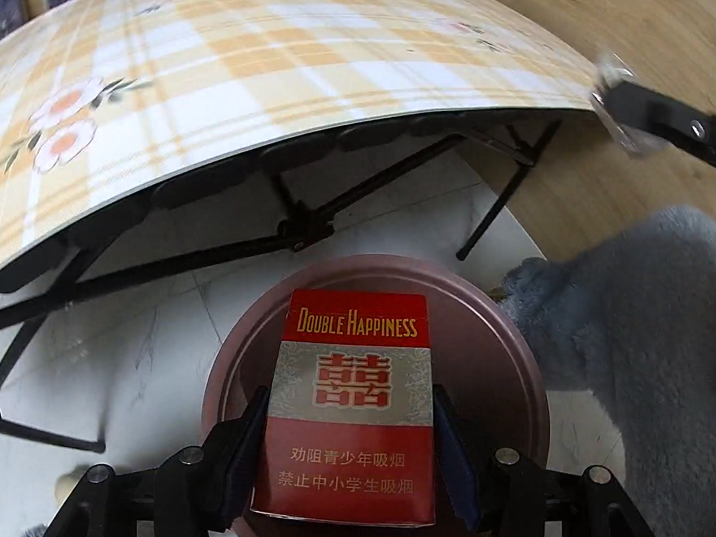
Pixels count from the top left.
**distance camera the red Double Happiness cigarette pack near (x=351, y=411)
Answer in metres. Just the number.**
0.102

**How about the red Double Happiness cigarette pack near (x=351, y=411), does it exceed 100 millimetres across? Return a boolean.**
False

